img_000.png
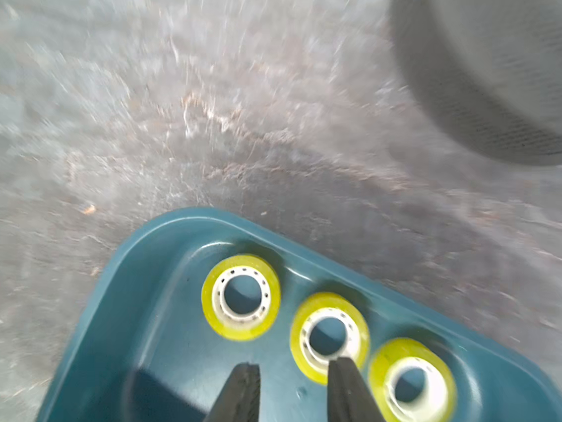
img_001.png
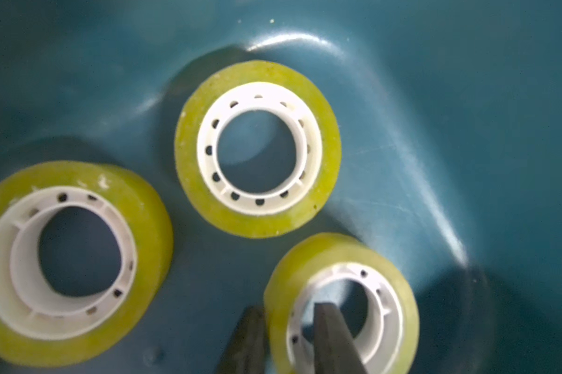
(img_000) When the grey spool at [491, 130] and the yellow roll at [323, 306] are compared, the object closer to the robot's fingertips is the yellow roll.
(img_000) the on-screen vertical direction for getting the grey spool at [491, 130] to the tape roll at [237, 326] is down
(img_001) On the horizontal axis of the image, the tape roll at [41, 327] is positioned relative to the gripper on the left.
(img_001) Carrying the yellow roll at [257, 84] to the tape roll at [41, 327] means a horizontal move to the left in the frame.
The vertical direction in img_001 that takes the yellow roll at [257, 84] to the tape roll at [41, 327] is down.
